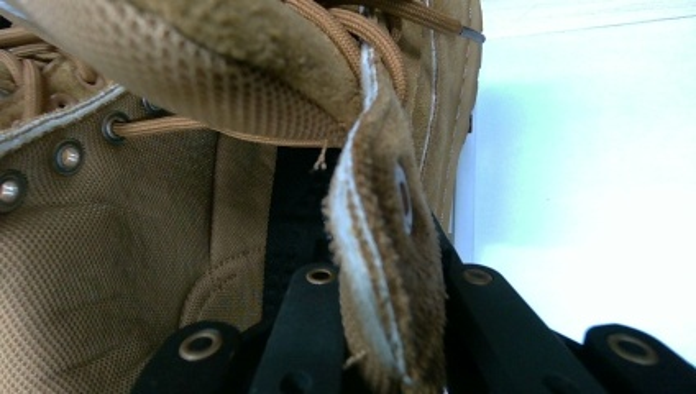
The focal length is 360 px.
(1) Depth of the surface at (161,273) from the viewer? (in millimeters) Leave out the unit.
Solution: 114
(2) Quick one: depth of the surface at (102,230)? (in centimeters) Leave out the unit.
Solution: 8.8
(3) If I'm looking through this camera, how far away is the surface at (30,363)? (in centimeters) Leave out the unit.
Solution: 8.5
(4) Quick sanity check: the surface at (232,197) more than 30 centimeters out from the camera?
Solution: Nope.
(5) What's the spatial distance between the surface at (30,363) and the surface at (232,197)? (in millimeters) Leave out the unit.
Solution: 83
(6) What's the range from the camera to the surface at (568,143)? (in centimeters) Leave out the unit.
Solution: 31.3
